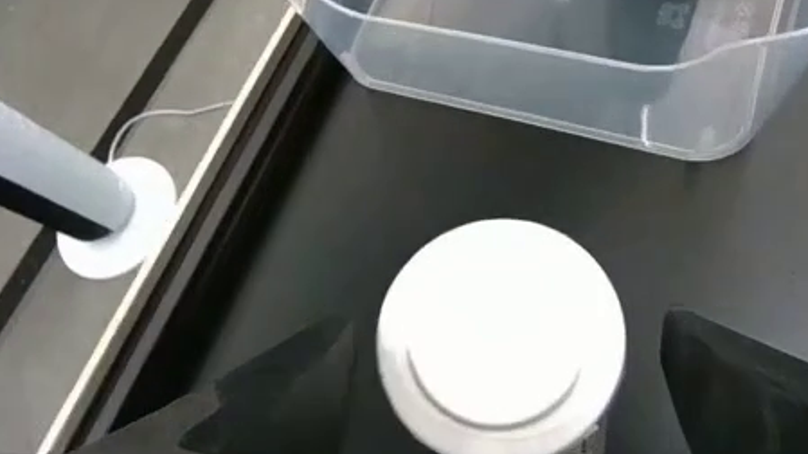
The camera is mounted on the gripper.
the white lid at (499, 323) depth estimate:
102 millimeters
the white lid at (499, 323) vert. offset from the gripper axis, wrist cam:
5 millimeters up
